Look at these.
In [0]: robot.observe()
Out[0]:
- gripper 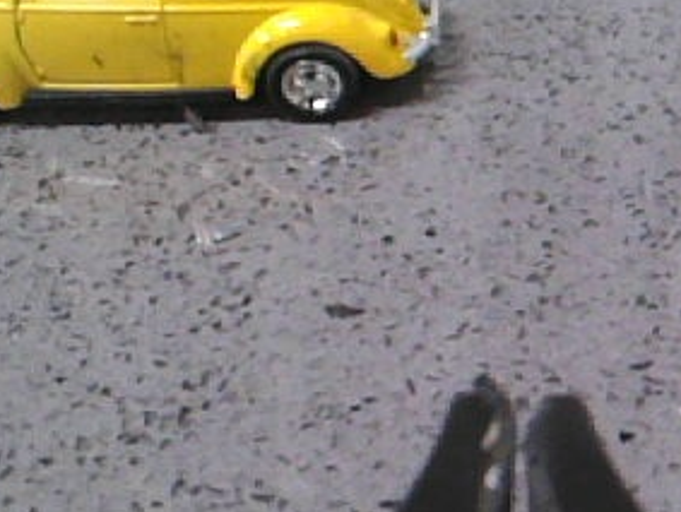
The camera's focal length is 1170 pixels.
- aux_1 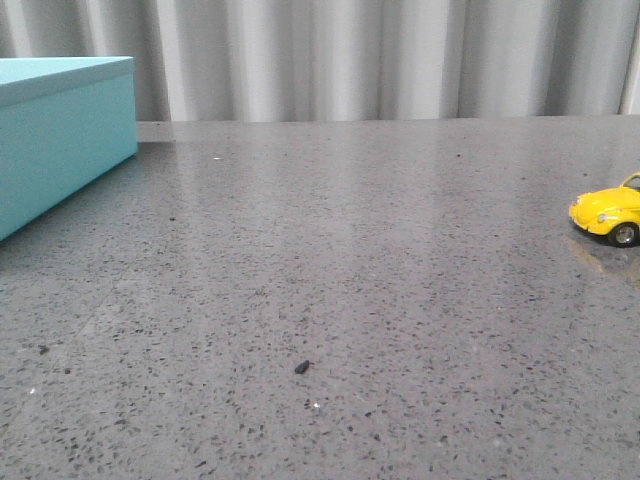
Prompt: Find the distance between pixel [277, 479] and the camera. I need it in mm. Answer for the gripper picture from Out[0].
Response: 169 mm

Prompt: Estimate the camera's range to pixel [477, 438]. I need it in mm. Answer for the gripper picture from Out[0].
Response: 103 mm

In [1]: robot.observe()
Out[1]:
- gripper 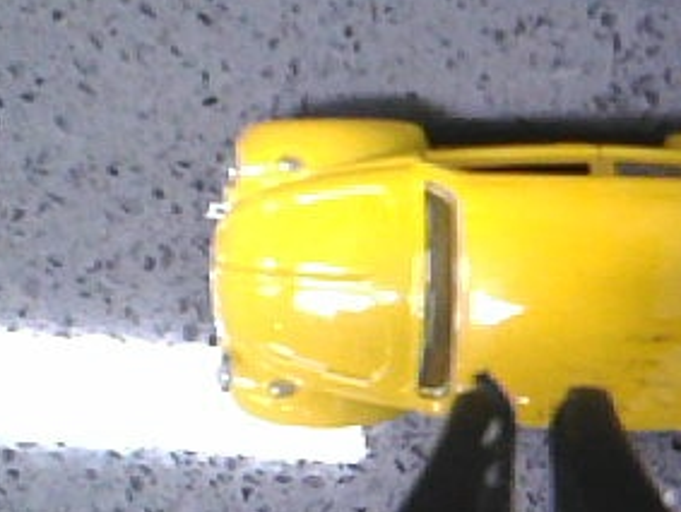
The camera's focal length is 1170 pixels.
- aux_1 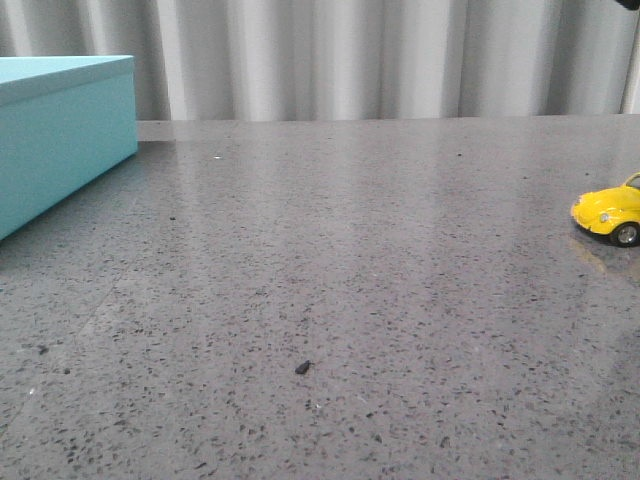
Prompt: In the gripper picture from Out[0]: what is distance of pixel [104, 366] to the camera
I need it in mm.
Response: 188 mm

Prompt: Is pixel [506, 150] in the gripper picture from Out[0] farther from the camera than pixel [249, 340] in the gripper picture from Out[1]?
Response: yes

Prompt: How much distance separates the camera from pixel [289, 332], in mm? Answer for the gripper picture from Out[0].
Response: 190 mm

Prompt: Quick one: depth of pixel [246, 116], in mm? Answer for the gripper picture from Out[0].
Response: 235 mm

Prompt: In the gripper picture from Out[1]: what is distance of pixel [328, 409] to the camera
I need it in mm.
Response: 184 mm

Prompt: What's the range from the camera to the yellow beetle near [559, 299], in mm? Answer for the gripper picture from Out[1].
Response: 159 mm

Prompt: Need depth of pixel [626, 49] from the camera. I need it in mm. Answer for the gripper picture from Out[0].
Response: 247 mm

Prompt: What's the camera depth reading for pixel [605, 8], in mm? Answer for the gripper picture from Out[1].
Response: 190 mm

